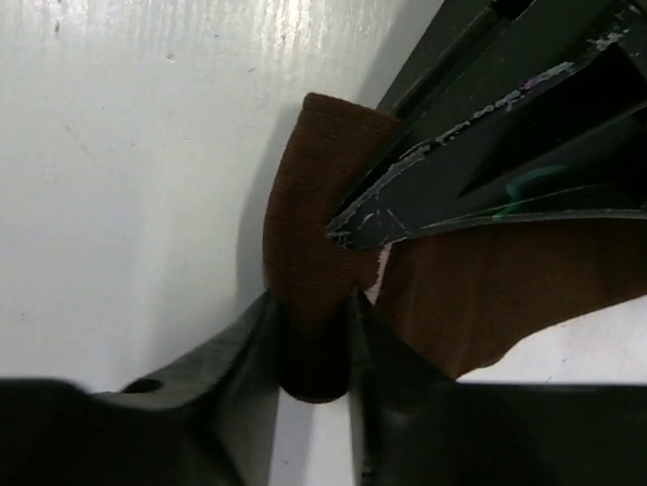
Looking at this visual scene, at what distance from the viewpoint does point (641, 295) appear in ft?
0.609

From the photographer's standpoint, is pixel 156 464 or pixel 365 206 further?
pixel 365 206

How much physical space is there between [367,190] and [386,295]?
0.047 meters

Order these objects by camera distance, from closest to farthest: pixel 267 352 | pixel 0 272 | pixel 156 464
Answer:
pixel 156 464 < pixel 267 352 < pixel 0 272

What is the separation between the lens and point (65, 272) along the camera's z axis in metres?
0.135

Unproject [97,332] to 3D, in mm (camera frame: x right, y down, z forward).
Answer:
(-65, 26, 141)

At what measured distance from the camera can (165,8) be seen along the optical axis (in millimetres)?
127

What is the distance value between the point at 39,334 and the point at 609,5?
156mm

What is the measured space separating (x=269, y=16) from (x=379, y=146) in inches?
1.95

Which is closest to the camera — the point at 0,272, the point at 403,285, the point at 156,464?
the point at 156,464

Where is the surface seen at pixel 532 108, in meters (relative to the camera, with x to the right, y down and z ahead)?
(0.049, -0.031, 0.111)

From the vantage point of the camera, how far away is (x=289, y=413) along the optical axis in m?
0.165

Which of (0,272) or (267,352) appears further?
(0,272)

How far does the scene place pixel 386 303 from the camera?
0.515ft

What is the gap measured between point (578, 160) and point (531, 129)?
0.020 m

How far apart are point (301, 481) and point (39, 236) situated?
0.118 m

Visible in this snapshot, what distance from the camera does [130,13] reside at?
12.5 cm

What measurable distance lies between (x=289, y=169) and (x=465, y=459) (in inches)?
4.07

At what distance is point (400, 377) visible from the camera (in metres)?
0.081

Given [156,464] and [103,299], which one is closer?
[156,464]

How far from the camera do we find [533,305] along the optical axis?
17.4 cm

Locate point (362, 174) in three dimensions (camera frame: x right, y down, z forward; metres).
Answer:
(0.010, -0.018, 0.125)

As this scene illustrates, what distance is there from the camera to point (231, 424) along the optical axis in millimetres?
74
